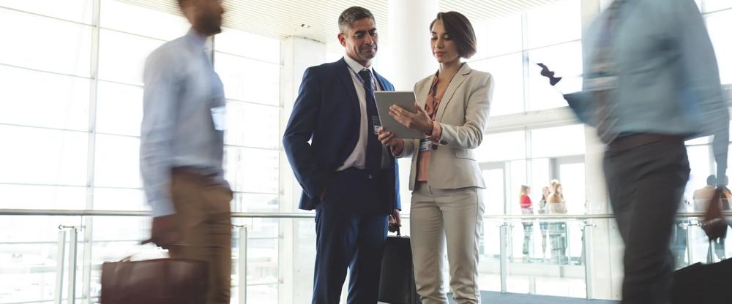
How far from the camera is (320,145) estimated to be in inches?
122

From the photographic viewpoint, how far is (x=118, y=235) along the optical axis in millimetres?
6238

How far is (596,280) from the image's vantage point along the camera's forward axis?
684 cm

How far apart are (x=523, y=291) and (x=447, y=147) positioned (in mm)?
4652

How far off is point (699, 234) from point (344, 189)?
299cm

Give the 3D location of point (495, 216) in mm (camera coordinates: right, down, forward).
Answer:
(1207, 605, 6043)

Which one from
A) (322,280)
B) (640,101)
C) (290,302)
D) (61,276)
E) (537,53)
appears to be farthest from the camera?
(537,53)

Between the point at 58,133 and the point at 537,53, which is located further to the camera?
the point at 537,53

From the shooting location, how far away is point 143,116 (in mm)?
1965

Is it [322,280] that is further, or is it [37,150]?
[37,150]

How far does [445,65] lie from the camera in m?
3.12

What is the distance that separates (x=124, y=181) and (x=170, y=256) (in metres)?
12.1

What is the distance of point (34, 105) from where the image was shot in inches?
477

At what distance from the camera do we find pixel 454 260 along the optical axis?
2855 millimetres

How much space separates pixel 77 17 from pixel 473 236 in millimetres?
11824

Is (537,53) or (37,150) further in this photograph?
(537,53)

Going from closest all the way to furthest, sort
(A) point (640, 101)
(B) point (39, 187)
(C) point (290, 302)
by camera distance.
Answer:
(A) point (640, 101) < (C) point (290, 302) < (B) point (39, 187)

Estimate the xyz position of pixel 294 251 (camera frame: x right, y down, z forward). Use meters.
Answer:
(-0.52, 0.73, 4.72)

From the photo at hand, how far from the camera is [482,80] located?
9.80 feet

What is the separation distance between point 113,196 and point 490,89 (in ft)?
38.3

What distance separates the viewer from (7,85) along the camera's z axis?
11797 mm

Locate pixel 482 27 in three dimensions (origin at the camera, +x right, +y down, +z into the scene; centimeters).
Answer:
(292, -312, 1616)

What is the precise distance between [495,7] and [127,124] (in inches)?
313
